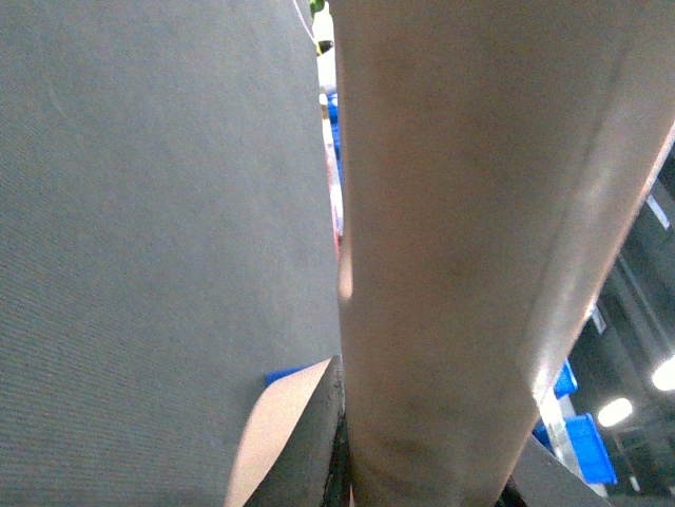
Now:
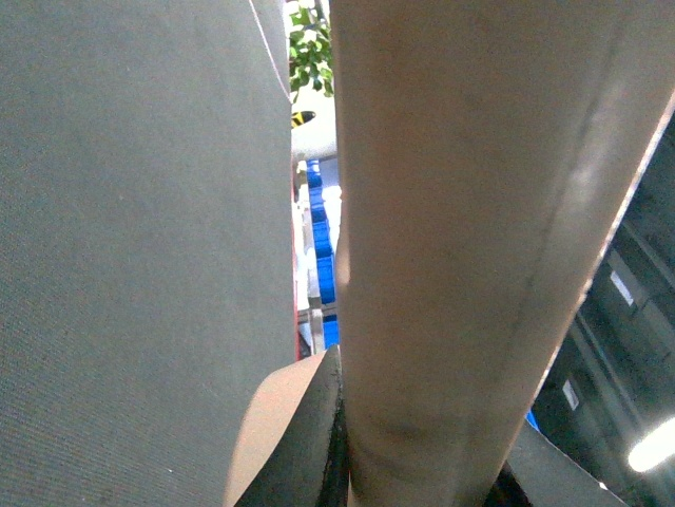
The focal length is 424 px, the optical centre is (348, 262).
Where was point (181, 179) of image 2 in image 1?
[236, 161]
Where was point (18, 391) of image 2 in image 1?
[160, 377]
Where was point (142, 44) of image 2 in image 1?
[189, 33]
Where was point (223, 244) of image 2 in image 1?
[274, 215]
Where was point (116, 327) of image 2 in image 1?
[211, 313]
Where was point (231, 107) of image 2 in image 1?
[265, 69]
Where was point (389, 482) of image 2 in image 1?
on the gripper
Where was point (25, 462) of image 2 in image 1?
[173, 428]
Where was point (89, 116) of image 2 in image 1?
[163, 126]
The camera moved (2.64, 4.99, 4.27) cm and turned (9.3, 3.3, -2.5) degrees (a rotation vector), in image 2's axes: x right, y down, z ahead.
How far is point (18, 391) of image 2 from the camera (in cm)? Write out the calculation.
Same point in image 1: (160, 377)
Lens distortion: small
Without the rotation = (160, 377) rotated by (-9.3, -3.3, 2.5) degrees = (111, 450)
Parallax in x = 111 - 18 = 93 px
Pixels from centre = 111 - 348 = -237 px
Depth = (focal length * move right - pixels from centre * move ahead) / parallax = (424 * 2.64 - (-237) * 4.27) / 93 = (1119.36 - (-1011.99)) / 93 = 2131.35 / 93 = 22.9 cm
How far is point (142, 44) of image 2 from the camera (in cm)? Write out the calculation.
Same point in image 1: (189, 33)
Lens distortion: small
Without the rotation = (189, 33) rotated by (-9.3, -3.3, 2.5) degrees = (181, 105)
Parallax in y = 105 - 44 = 61 px
Pixels from centre = 105 - 262 = -157 px
Depth = (focal length * move down - pixels from centre * move ahead) / parallax = (424 * 4.99 - (-157) * 4.27) / 61 = (2115.76 - (-670.39)) / 61 = 2786.15 / 61 = 45.7 cm
